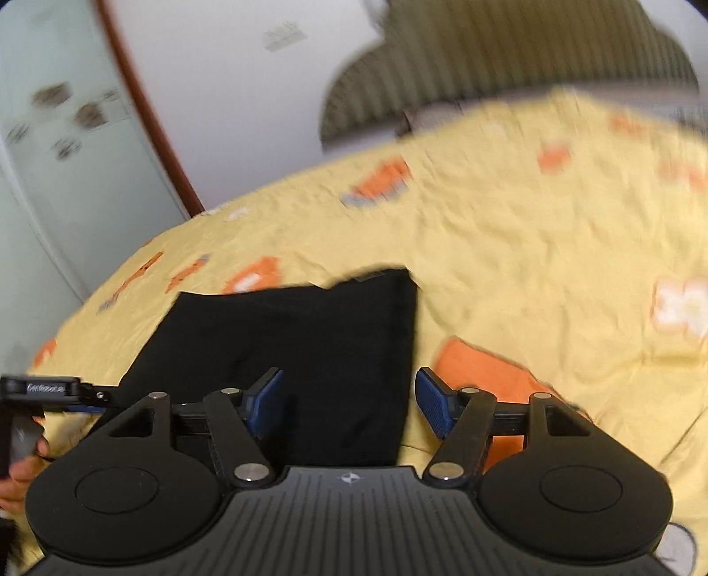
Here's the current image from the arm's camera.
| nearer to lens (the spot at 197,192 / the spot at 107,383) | the spot at 107,383 |
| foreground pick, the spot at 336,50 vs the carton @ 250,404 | no carton in this image |
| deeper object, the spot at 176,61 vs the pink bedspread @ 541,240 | not in the image |
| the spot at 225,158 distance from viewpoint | 137.1 cm |
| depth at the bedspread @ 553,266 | 20.7 cm |
